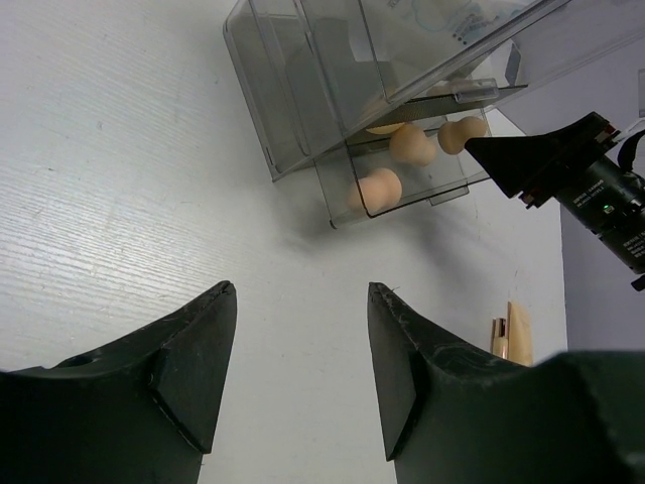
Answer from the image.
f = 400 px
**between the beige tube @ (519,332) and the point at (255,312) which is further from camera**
The farther one is the beige tube @ (519,332).

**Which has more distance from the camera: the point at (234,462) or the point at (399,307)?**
The point at (234,462) is more distant.

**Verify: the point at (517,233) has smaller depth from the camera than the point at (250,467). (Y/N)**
N

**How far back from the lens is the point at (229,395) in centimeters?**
Looks like 33.2 centimetres.

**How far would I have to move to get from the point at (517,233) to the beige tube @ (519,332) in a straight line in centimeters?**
About 17.4 centimetres.

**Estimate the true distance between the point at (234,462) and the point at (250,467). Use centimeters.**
About 1.6 centimetres.

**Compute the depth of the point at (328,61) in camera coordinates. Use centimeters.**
It's about 30.6 centimetres away.

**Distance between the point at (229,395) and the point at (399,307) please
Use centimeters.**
Roughly 26.2 centimetres.

